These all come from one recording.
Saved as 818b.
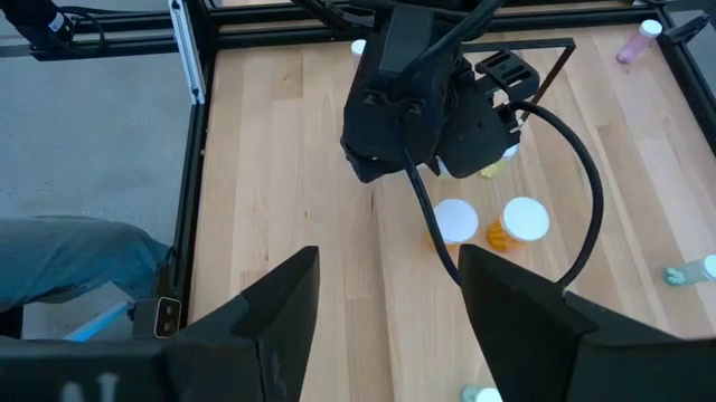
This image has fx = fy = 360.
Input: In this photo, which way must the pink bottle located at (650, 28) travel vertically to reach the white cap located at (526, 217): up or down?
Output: down
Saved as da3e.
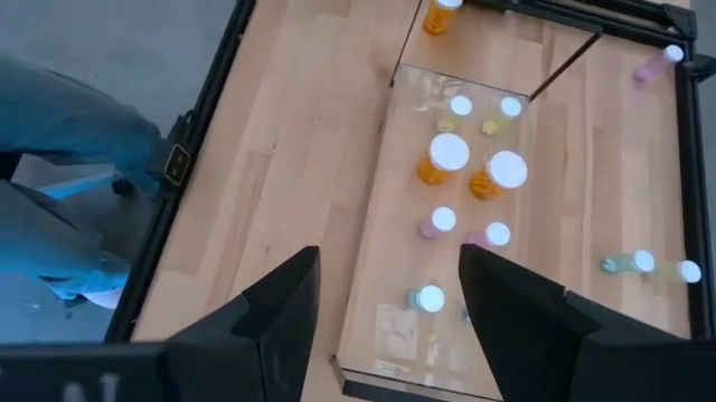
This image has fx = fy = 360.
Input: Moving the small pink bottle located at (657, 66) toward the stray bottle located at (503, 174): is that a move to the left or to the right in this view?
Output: left
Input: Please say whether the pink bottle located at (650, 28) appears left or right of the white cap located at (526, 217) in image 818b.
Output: right
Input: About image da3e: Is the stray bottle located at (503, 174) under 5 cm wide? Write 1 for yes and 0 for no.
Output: 1
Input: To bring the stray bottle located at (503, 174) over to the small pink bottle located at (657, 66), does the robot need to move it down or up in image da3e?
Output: up
